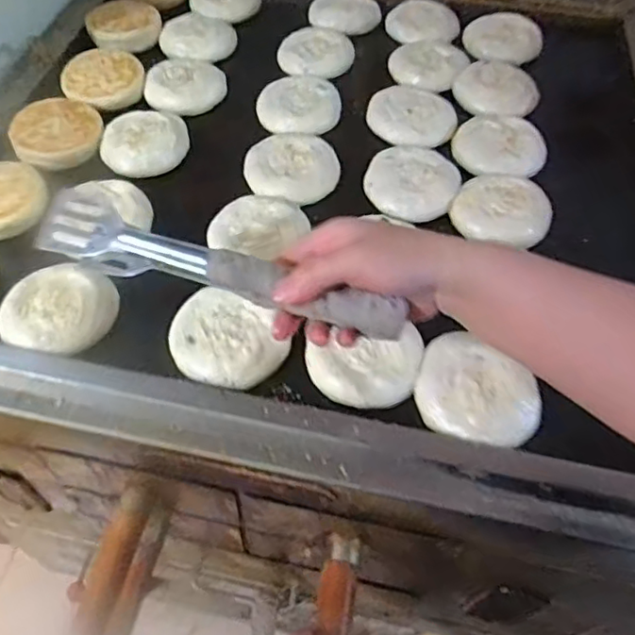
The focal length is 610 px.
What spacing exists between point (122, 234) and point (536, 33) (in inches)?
27.58

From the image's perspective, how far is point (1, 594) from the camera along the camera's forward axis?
1.33 m

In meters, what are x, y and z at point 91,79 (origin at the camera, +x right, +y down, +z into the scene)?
(-0.278, -0.293, 0.720)

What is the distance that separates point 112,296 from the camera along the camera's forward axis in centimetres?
56.7

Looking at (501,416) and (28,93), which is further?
(28,93)

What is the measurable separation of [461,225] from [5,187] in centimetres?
47.6

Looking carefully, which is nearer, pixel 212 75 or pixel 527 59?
pixel 212 75

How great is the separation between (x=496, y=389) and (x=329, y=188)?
11.27 inches

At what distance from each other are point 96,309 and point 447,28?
626 millimetres

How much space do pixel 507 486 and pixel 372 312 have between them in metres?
0.20

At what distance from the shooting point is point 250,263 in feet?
1.29

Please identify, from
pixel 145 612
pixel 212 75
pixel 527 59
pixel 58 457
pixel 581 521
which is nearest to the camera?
pixel 581 521

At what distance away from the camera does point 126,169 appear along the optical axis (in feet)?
2.18

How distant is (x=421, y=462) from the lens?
498 millimetres

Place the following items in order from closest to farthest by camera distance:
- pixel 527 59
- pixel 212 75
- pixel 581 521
pixel 581 521, pixel 212 75, pixel 527 59

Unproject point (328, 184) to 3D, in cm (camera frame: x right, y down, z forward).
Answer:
(1.2, -14.9, 67.1)

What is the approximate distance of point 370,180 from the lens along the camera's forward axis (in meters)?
0.67

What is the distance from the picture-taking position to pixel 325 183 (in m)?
0.67

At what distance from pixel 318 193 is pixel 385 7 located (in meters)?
0.43

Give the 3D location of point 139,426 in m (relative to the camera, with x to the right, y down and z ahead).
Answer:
(-0.148, 0.089, 0.511)

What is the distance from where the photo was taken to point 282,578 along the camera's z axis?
2.592 ft

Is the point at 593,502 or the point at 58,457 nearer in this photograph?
the point at 593,502

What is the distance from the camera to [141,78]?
74.1 centimetres
